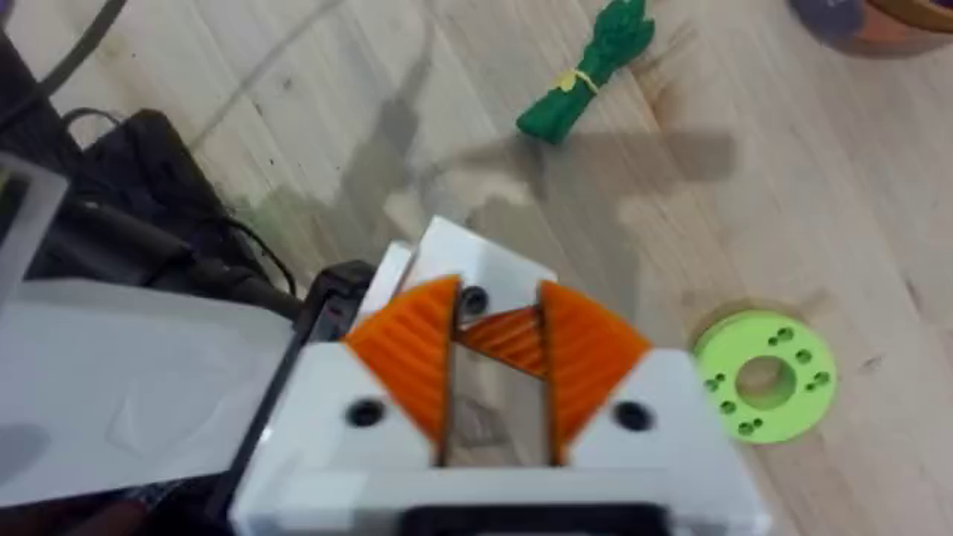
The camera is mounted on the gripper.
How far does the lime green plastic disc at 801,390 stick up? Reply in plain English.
Its top is 2.0 centimeters up.
